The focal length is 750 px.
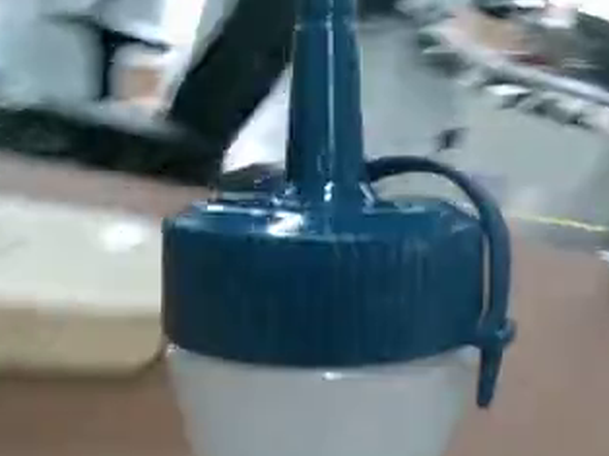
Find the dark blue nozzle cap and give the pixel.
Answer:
(324,262)

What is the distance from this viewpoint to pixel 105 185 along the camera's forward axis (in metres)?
0.756

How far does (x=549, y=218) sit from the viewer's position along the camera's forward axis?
3.534 metres

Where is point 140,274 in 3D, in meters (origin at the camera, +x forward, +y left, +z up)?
(0.502, 0.106, -0.031)

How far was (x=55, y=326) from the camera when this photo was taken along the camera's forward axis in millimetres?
464

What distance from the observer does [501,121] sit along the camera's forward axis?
9.262 feet

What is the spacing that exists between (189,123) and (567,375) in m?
0.917

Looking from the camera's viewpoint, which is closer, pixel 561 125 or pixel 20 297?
pixel 20 297

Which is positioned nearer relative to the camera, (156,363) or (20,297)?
(20,297)

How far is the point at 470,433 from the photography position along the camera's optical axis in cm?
54.8

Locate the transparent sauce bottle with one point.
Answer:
(322, 441)

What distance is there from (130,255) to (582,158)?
2824 mm

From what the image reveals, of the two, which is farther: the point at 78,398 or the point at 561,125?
the point at 561,125

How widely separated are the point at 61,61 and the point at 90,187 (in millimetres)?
3143

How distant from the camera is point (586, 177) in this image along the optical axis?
10.158ft

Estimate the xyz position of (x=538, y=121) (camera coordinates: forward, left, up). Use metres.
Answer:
(2.871, -0.911, 0.416)

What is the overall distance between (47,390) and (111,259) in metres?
0.093

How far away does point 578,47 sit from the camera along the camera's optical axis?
2687 mm

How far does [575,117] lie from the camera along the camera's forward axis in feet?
9.895
